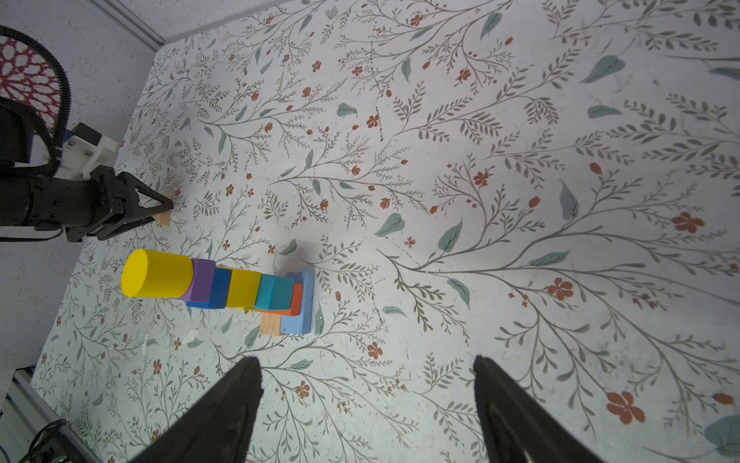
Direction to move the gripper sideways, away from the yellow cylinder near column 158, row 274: right.
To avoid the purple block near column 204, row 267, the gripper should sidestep right.
